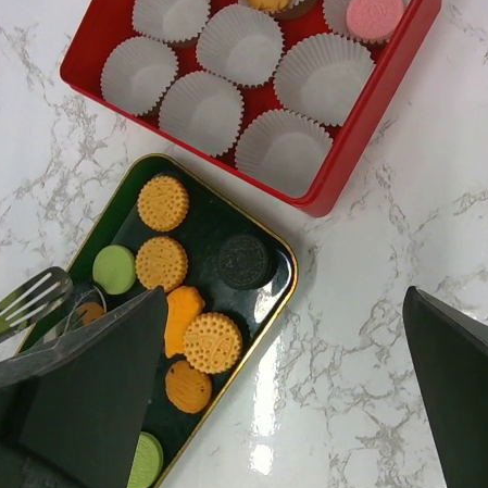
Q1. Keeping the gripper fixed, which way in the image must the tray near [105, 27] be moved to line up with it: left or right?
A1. Right.

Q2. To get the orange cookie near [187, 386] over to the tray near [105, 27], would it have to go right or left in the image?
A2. Left.

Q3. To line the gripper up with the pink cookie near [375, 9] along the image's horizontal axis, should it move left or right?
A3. Right.

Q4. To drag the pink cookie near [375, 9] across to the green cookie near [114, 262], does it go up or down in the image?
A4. Down.

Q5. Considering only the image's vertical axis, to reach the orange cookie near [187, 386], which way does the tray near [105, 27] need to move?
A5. Down.

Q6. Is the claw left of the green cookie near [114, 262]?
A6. No.

